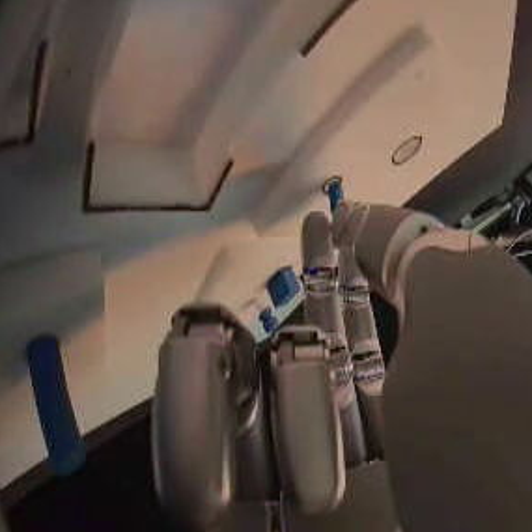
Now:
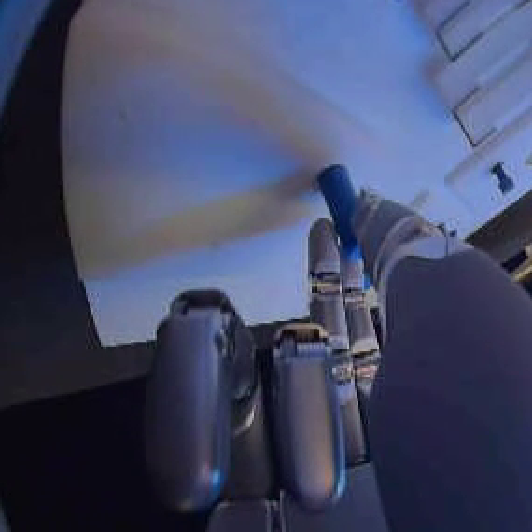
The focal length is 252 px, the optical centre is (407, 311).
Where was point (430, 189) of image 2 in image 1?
[229, 247]
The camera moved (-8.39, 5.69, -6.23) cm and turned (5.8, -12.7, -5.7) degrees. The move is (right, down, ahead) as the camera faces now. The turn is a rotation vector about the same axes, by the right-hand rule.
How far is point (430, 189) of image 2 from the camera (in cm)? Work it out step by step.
Match in image 1: (229, 247)
Lens distortion: too large to triangulate
Estimated depth ≈ 19.6 cm
